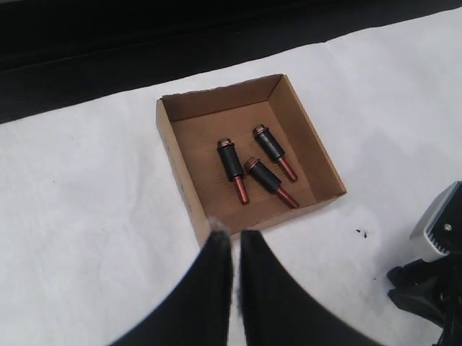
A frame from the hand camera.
What's the cardboard box at (x=202, y=132)'s width in centimetres?
Around 15.7 cm
Report the depth value at the cardboard box at (x=202, y=132). (in centimetres)
Around 40.3 cm
